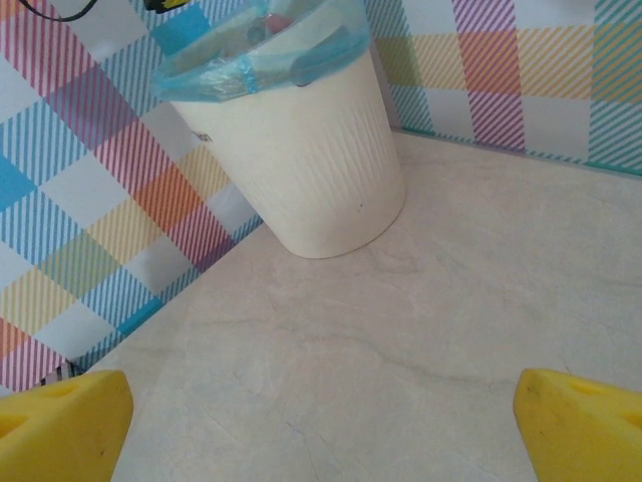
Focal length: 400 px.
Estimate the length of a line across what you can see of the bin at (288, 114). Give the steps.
Actual size: about 22.5 cm
Edges: (232, 181), (372, 64)
Size in the image = sqrt((372 - 232)^2 + (181 - 64)^2) = 182 px
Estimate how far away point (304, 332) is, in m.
0.500
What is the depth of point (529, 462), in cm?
31.1
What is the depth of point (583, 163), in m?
0.525
